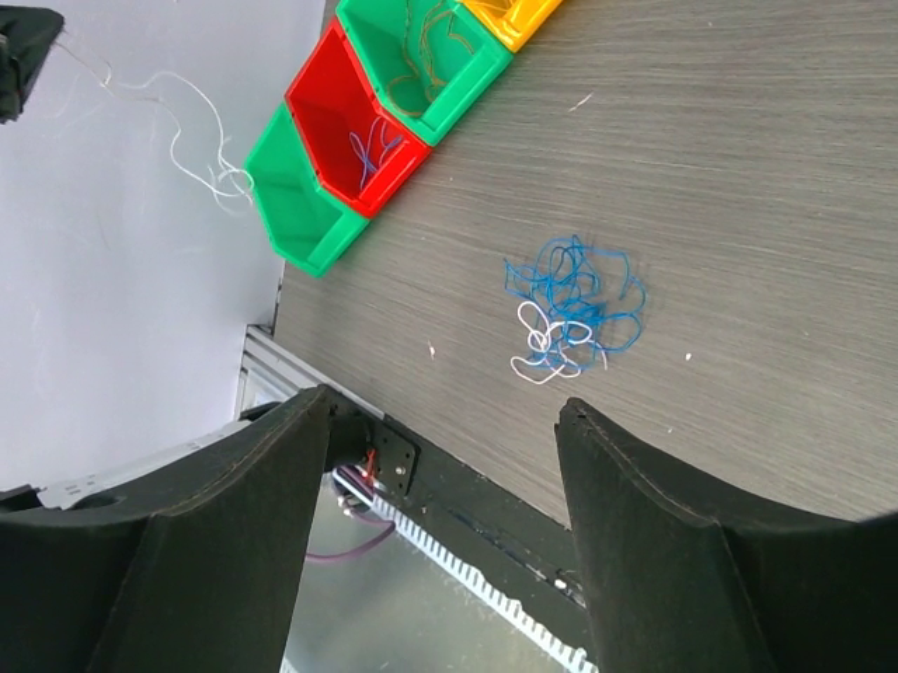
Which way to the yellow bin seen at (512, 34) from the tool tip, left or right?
Right.
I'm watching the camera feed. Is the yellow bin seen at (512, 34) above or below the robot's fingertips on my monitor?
Above.
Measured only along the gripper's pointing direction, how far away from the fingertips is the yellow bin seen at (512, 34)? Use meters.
0.433 m.
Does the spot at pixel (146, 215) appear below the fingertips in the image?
No.
